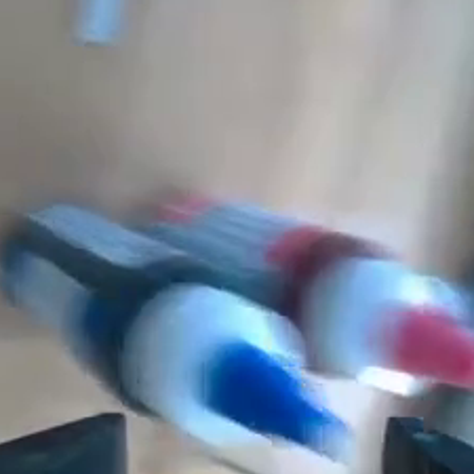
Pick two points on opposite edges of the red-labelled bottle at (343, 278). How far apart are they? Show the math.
True size ~ 2.7 cm
Opposite edges: (306, 348), (364, 240)
Apparent size = sqrt((364 - 306)**2 + (348 - 240)**2) = 123 px
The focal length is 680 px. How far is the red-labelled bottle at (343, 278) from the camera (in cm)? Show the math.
Distance from the camera = focal length * true size / apparent size = 680 * 2.7 / 123 = 14.9 cm
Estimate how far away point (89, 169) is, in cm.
20.4
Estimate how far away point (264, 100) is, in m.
0.229
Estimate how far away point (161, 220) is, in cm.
22.0
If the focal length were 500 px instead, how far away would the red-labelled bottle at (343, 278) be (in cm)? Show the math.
Distance from the camera = focal length * true size / apparent size = 500 * 2.7 / 123 = 11.0 cm
